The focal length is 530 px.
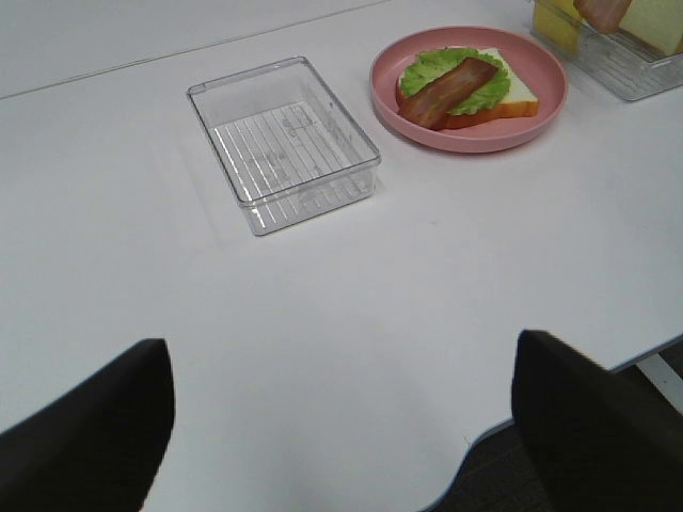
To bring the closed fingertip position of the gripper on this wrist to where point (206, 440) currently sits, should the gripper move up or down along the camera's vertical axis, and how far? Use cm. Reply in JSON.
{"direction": "down", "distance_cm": 10.6}

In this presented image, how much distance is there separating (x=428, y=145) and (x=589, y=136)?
164 millimetres

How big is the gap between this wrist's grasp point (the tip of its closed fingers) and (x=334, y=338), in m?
0.281

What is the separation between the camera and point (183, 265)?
0.451 metres

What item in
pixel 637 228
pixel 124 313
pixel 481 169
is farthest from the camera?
pixel 481 169

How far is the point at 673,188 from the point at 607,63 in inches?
6.85

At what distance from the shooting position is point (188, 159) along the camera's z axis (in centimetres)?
54.2

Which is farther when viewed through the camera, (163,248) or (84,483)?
(163,248)

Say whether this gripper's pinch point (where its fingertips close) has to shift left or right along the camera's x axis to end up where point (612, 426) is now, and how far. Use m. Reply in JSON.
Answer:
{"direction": "right", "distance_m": 0.042}

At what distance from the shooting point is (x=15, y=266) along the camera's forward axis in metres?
0.456

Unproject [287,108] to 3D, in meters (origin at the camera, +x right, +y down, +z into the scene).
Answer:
(-0.058, -0.140, 0.592)

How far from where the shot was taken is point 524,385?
11.4 cm

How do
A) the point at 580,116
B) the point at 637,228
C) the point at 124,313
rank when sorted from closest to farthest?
the point at 124,313 < the point at 637,228 < the point at 580,116

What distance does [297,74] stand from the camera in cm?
57.3

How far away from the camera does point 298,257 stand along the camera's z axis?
0.452 meters

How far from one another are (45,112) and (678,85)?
712 millimetres

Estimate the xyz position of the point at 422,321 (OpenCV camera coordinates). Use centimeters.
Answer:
(6.3, 6.8, 40.5)

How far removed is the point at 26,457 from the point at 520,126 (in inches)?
21.47

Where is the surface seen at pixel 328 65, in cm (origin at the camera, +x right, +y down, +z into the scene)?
(-1.4, -20.5, 64.8)

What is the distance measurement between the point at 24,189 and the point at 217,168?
0.614 ft

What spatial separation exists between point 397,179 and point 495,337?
185mm

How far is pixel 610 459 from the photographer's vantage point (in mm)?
83

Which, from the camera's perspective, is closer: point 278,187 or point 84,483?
point 84,483

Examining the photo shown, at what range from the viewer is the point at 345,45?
2.227 ft

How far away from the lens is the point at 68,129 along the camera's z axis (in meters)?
0.581

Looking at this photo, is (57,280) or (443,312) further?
(57,280)

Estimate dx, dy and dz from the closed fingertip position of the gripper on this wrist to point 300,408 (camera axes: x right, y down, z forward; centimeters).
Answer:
(-2.7, 8.9, 24.3)
